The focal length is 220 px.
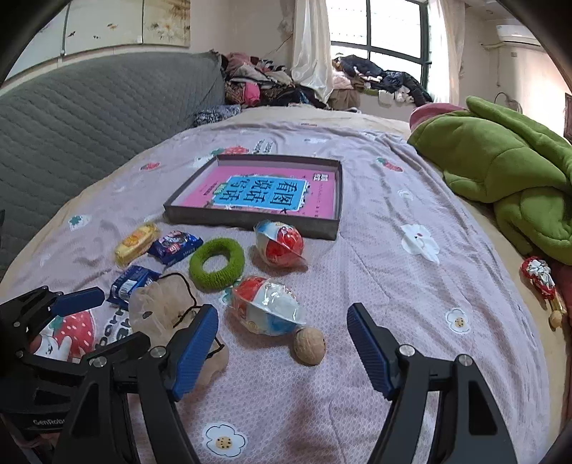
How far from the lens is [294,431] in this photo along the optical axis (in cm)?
12.7

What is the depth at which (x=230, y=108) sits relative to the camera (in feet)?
4.094

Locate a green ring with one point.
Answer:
(216,262)

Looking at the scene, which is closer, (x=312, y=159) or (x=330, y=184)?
(x=330, y=184)

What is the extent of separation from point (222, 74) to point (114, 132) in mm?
1216

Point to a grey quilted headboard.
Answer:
(89, 114)

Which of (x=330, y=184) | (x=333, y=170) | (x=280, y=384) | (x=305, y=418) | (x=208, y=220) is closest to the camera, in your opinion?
(x=305, y=418)

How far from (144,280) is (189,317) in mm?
115

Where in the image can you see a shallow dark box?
[250,223]

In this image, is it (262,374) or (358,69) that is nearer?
(262,374)

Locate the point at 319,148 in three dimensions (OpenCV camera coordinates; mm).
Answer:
(101, -292, 580)

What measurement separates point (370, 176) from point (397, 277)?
0.972ft

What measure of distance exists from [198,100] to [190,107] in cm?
11.4

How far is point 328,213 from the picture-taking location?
35.0 centimetres

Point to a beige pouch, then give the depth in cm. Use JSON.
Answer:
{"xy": [161, 303], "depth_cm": 16.3}

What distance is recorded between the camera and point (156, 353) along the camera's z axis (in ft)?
0.229

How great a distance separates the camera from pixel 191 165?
53.1cm

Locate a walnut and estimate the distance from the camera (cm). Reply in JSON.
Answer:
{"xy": [309, 346], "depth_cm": 17.1}

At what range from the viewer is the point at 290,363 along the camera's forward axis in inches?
6.82

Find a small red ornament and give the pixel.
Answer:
(540, 277)

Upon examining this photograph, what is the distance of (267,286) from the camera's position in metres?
0.182

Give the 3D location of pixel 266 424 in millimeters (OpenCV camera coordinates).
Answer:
(-14, 137, 131)

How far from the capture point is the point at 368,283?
0.796 ft
